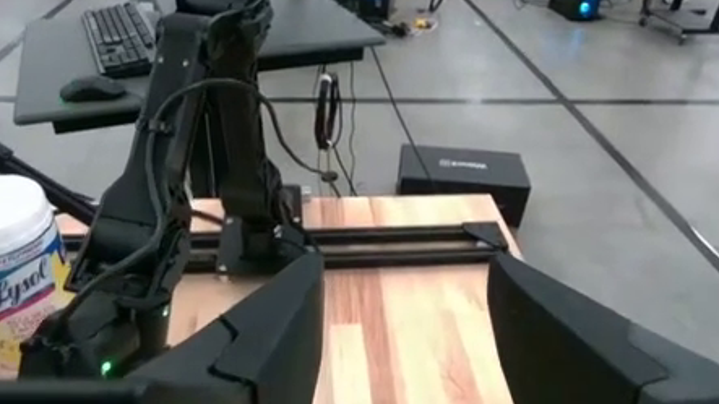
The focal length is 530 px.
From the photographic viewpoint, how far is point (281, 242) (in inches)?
30.29

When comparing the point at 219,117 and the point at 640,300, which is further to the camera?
the point at 640,300

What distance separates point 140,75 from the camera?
112.7cm

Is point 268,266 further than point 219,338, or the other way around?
point 268,266

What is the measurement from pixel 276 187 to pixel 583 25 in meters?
4.686

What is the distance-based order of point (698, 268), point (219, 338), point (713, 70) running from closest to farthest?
point (219, 338)
point (698, 268)
point (713, 70)

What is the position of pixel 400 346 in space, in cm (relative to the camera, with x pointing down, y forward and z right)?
(18.7, 69.1, 5.2)

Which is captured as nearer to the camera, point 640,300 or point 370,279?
point 370,279

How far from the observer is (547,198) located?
252.2 cm

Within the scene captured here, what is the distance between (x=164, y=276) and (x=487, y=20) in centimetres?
467.0

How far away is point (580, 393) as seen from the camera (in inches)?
2.77

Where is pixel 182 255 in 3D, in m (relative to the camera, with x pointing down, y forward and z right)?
(0.044, 0.435, -0.146)

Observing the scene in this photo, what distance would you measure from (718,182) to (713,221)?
1.290 feet

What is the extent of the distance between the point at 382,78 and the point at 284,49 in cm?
238.6

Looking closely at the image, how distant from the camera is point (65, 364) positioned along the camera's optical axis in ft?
1.175

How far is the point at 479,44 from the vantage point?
4062 mm

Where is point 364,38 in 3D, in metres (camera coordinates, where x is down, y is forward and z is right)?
(-0.378, 1.201, 0.011)

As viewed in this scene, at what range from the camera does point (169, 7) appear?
4.280 ft

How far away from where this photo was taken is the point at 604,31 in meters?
4.528

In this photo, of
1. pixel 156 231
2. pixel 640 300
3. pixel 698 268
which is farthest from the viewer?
pixel 698 268

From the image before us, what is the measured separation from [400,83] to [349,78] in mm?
331

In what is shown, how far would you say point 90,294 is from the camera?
0.394m

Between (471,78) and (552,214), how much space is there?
4.764 ft
